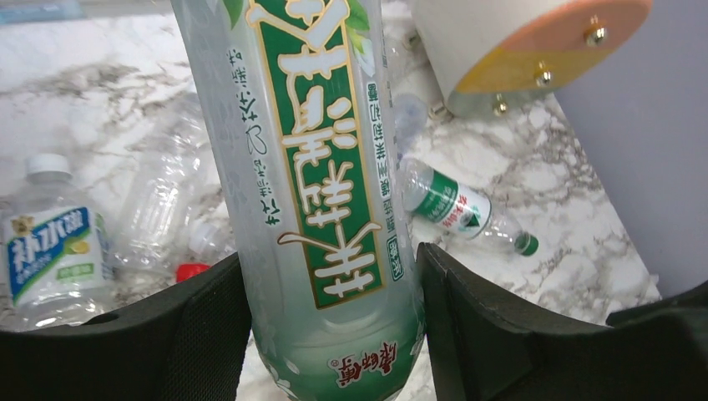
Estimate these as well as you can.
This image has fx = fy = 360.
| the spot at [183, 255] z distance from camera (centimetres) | 37.9 |
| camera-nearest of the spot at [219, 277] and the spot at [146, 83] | spot at [219, 277] |
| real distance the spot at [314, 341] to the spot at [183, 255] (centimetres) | 32.5 |
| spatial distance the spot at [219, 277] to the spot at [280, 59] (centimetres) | 6.2 |
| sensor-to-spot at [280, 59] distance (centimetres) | 8.5 |
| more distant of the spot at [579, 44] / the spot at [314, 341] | spot at [579, 44] |
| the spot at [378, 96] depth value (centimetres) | 9.7 |
